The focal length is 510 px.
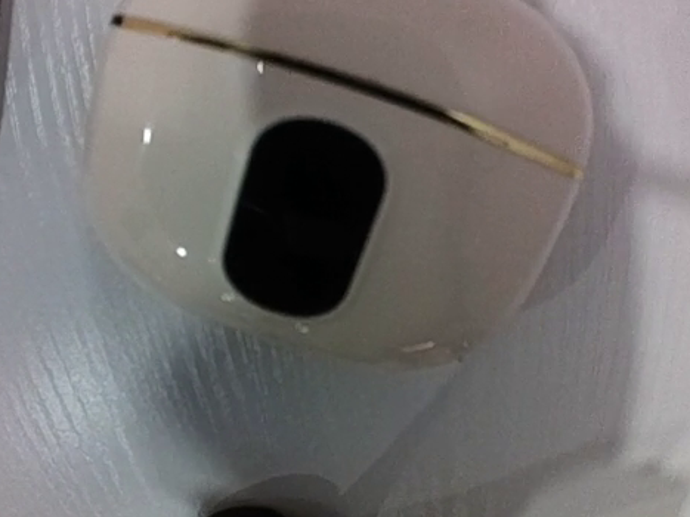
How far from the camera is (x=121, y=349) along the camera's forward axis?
0.250 feet

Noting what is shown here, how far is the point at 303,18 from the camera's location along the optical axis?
0.040 meters

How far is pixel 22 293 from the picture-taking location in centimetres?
7.3

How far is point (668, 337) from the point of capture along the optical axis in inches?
2.89

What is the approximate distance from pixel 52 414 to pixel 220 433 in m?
0.034

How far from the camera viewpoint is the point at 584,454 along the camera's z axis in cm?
8.1

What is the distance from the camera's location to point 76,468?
8.6 cm

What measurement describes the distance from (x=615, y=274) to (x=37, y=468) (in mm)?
116

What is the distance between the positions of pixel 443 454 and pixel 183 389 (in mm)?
46

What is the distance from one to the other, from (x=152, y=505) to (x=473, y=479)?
6.3 cm

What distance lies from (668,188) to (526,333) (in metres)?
0.032

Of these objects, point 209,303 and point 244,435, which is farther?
point 244,435

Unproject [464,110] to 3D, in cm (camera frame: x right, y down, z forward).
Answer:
(1.0, -1.3, 4.1)

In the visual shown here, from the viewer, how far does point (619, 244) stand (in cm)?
6.9

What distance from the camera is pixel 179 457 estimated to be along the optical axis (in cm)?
8.3

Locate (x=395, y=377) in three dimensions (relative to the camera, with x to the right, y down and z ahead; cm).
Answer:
(0.8, 1.8, 7.6)

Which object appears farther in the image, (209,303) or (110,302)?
(110,302)

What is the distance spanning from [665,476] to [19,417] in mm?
133

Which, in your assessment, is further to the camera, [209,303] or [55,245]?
[55,245]

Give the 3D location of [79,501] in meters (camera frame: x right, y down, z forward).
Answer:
(-0.057, 0.052, 0.089)

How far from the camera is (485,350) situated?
2.94 inches
